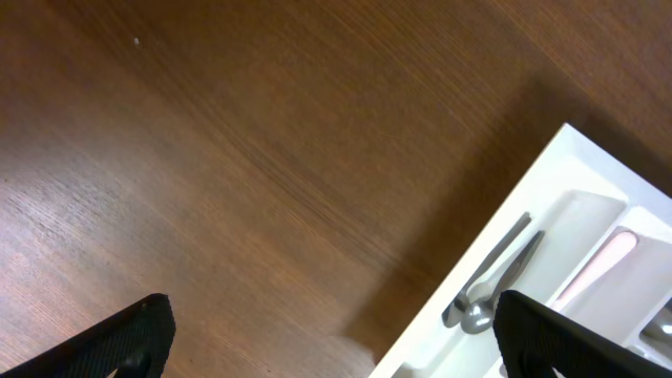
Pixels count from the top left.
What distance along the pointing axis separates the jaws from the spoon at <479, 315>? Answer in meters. 0.190 meters in the pointing direction.
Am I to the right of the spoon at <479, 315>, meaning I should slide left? No
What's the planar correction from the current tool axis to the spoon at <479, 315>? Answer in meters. You'd move 0.149 meters right and 0.201 meters down.
